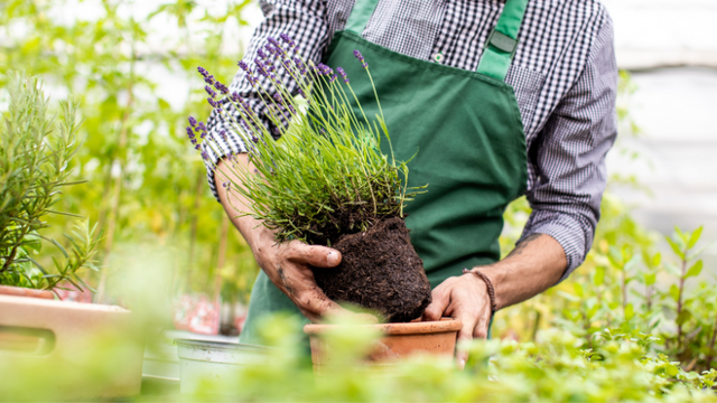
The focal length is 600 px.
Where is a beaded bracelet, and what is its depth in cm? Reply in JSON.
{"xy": [487, 287], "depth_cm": 78.9}
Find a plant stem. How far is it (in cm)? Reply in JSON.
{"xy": [118, 181], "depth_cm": 159.1}
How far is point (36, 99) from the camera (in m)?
0.555
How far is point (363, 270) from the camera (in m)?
0.646
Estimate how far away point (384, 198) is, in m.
0.695
